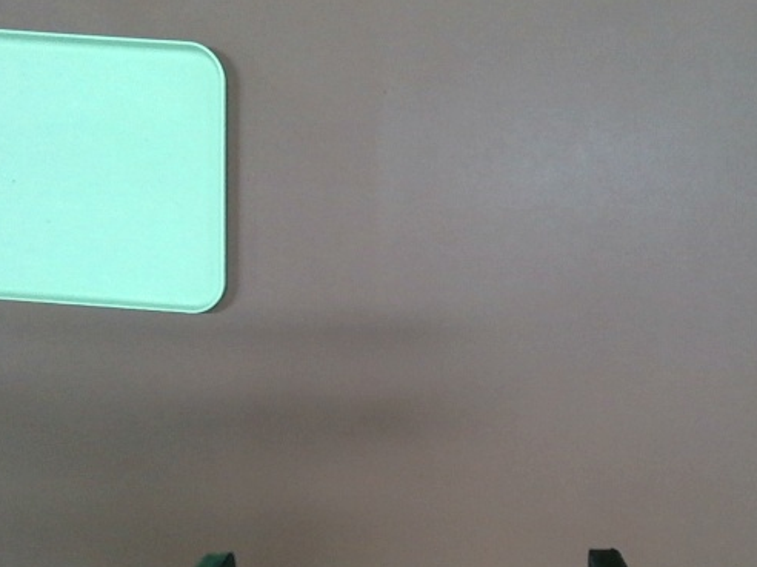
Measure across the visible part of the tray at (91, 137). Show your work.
True span ≈ 26.8 cm
Edge pixels: (91, 36), (91, 305)
Apparent span = 305 - 36 = 269 px
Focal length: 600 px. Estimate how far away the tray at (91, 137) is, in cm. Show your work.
Distance from the camera = focal length * true span / apparent span = 600 * 26.8 / 269 = 59.8 cm
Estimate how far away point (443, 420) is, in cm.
63.6
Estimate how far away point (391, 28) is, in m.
0.569
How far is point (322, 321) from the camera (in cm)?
62.3
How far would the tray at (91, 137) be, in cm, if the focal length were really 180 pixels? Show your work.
Distance from the camera = focal length * true span / apparent span = 180 * 26.8 / 269 = 17.9 cm
